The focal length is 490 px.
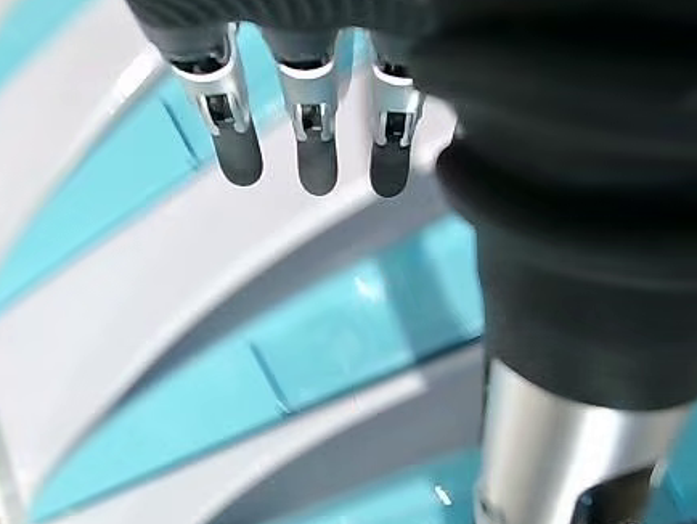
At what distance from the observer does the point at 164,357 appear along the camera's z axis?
19.7cm

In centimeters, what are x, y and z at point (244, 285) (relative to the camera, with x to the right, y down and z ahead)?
(-3.9, 0.9, 18.3)

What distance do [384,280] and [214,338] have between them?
73 millimetres

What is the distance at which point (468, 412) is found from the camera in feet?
0.46

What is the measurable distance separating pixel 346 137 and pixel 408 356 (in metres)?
0.07

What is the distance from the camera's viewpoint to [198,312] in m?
0.19

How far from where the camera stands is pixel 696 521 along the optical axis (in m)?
0.12

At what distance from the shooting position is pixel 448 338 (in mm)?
145

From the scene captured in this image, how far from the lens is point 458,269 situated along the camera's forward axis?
147 millimetres

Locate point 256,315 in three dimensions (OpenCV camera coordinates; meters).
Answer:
(-0.034, 0.020, 0.178)

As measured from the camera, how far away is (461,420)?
14.0 centimetres

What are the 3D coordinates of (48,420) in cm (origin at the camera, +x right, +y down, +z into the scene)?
(-14.5, 7.6, 22.9)

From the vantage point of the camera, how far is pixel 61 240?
237 millimetres

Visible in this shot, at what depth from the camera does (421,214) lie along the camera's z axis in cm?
15.4
